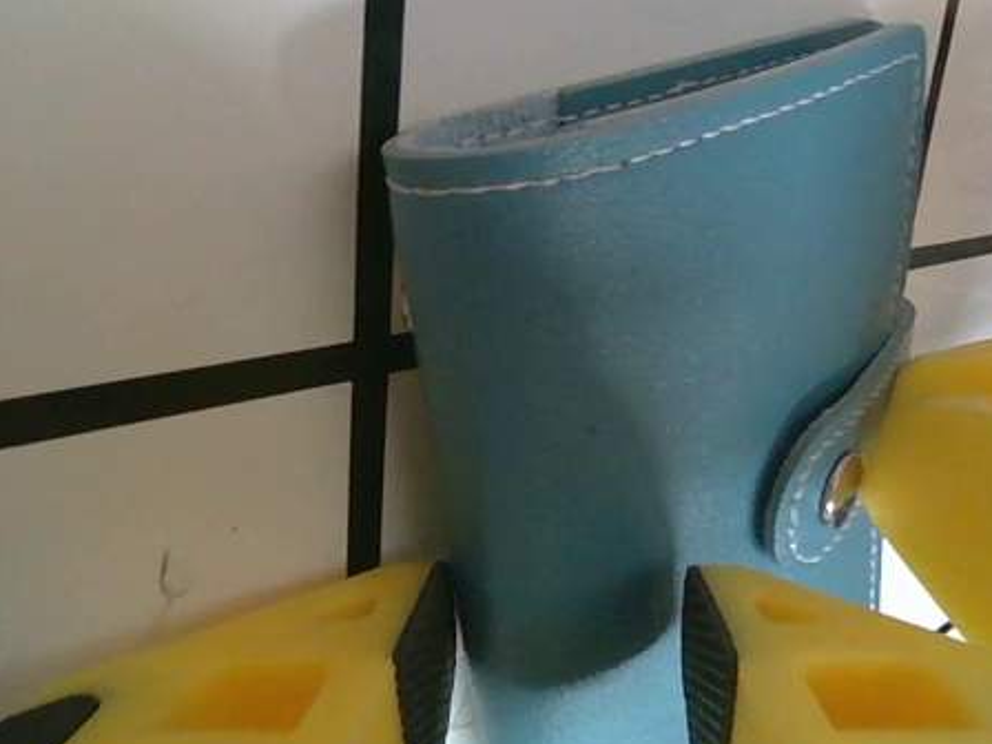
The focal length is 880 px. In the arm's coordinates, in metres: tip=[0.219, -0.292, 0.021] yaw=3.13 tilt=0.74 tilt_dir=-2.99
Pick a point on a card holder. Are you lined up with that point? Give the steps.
Card holder: pixel (625, 370)
Where the gripper would land if lowered straight down: (569, 603)
Gap right in the picture ≈ 0.001 m
Gap up in the picture ≈ 0.029 m
Picture right, in the arm's axes = (cos(yaw), sin(yaw)) = (cos(3.13), sin(3.13)) = (-1.000, 0.012)
Picture up, in the arm's axes = (-sin(yaw), cos(yaw)) = (-0.012, -1.000)
Move = gap right × picture right + gap up × picture up = 0.001 × (-1.000, 0.012) + 0.029 × (-0.012, -1.000) = (-0.001, -0.029) m
New position = tip + move = (0.219, -0.292) + (-0.001, -0.029) = (0.218, -0.321) m
Length of the move = √((-0.001)² + (-0.029)²) = 0.029 m
Lined up (within 0.02 m)? 0.029 ≥ 0.02, so no
